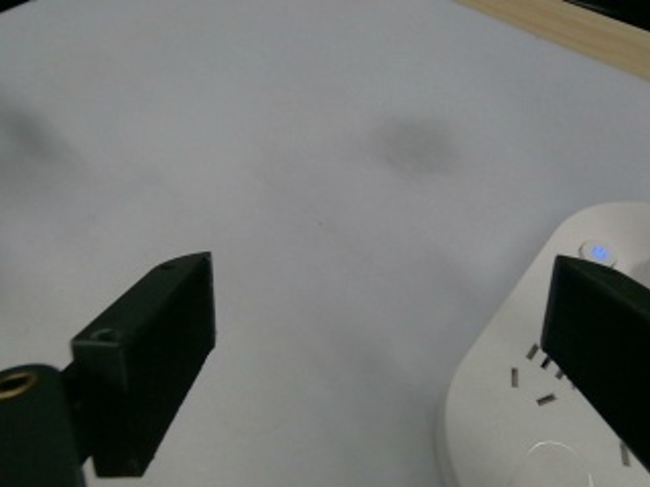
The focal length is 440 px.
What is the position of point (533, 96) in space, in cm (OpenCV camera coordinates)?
(14.7, -10.4, 30.6)

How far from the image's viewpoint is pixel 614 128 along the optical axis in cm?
28.1

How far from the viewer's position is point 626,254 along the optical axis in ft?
0.657

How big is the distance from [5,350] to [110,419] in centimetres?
22.8

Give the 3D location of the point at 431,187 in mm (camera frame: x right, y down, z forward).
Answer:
(66, -34, 271)

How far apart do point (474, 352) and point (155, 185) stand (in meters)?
0.225

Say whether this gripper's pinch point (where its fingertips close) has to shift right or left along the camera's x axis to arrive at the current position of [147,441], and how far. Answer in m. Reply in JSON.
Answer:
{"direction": "left", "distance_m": 0.039}

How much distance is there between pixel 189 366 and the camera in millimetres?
84

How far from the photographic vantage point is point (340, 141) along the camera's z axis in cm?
30.2

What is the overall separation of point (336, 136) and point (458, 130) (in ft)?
0.270

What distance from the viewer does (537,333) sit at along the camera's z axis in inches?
7.25

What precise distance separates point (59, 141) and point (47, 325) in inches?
6.13

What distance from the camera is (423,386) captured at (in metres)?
0.206

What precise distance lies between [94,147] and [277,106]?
0.137 m

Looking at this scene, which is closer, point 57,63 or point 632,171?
point 632,171

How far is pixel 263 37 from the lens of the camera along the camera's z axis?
0.380 meters

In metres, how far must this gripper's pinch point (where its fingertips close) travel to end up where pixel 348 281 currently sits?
0.130

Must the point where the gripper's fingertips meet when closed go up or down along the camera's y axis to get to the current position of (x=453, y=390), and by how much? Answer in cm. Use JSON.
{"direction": "down", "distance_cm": 5.2}

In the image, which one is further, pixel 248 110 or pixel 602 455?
pixel 248 110

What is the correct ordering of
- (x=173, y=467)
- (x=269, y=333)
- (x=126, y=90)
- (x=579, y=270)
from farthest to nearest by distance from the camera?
(x=126, y=90) → (x=269, y=333) → (x=173, y=467) → (x=579, y=270)

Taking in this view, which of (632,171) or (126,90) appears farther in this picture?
(126,90)

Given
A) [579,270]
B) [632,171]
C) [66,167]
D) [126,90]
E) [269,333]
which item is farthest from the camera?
[126,90]

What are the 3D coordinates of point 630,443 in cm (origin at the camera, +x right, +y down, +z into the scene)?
(5.4, 3.5, 7.6)

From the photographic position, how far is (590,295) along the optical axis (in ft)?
0.280

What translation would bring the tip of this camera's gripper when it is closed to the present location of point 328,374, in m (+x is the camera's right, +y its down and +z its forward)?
(-0.010, 0.057, 0.102)

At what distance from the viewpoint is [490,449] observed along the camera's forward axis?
0.162 meters

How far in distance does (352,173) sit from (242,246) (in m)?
0.084
